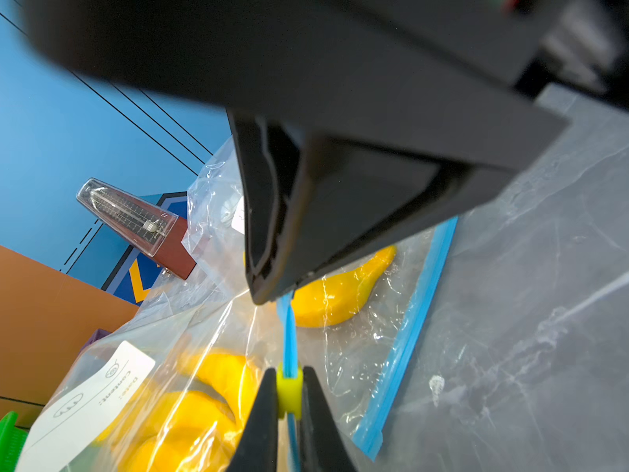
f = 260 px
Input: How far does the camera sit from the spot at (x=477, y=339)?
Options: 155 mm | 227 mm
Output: 155 mm
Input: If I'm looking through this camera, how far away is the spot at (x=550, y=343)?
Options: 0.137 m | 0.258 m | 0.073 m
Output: 0.137 m
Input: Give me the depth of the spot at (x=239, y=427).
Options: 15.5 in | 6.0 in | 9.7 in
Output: 6.0 in
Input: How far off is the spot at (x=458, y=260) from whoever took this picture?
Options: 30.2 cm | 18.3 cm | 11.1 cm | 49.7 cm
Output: 18.3 cm
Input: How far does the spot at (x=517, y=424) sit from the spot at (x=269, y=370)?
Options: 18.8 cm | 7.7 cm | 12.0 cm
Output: 12.0 cm
